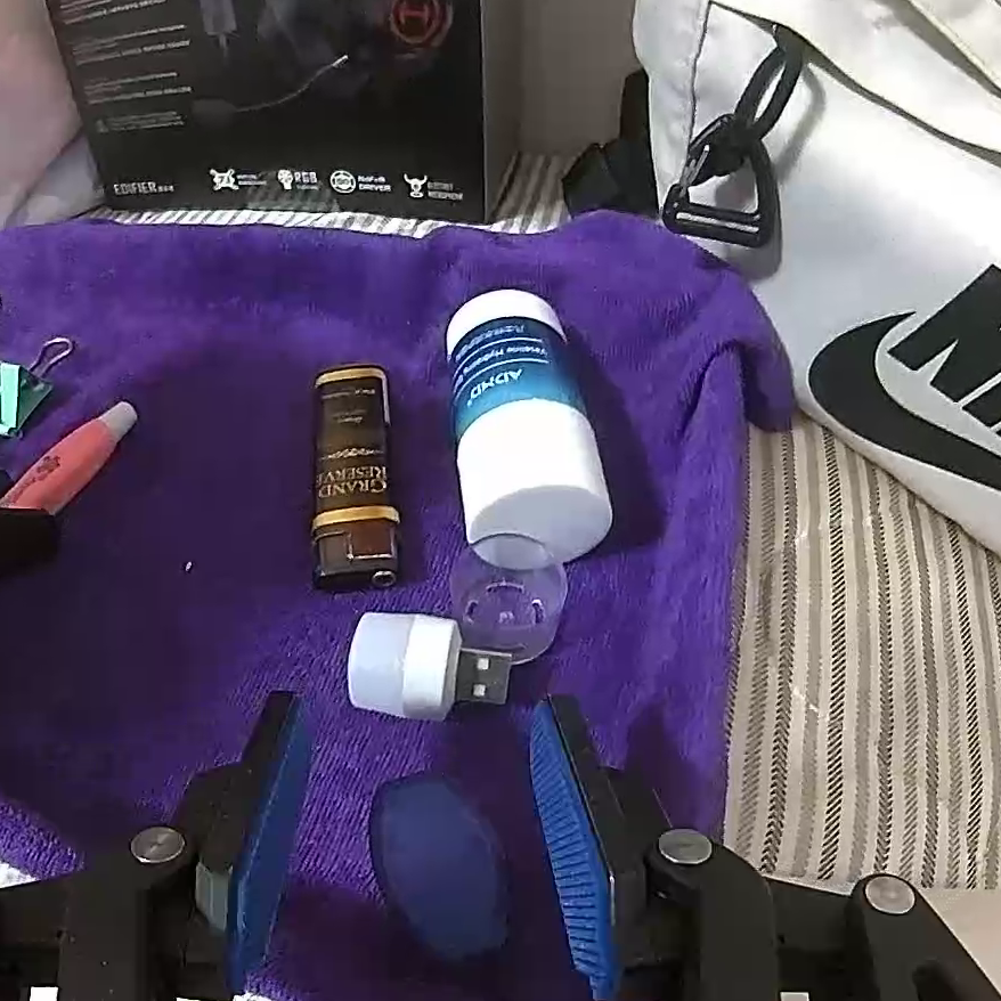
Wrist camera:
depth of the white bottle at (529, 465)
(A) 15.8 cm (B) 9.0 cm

(A)

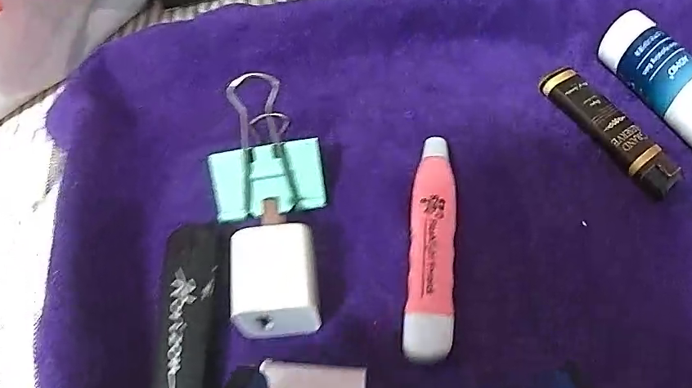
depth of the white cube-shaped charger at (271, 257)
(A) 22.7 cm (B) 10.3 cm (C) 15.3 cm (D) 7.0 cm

(C)

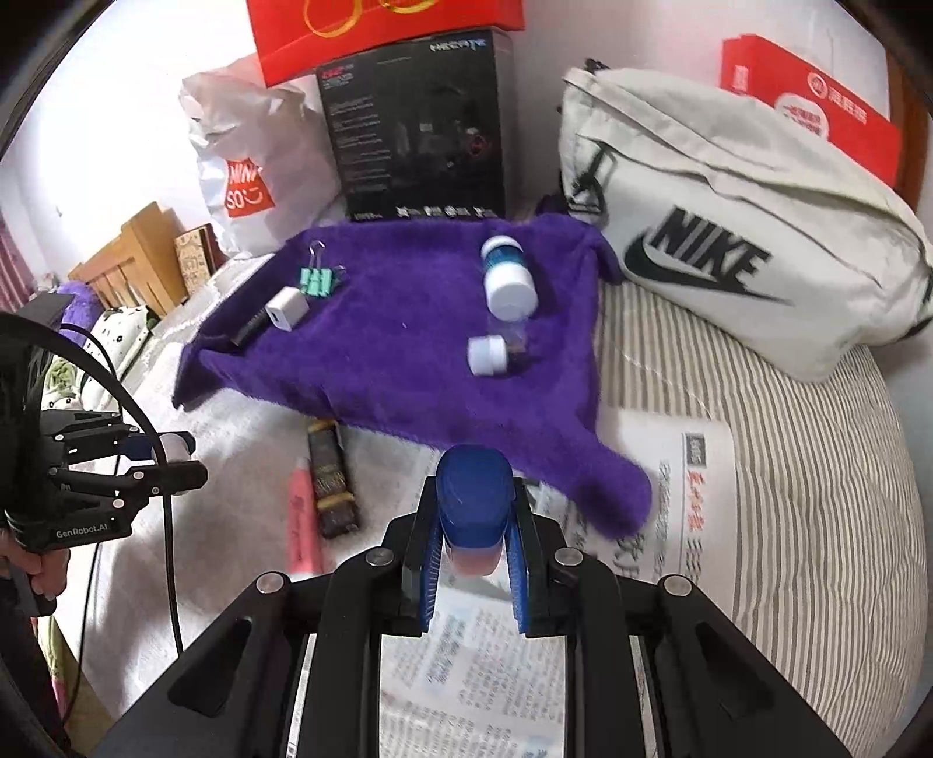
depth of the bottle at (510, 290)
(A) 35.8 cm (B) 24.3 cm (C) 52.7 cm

(B)

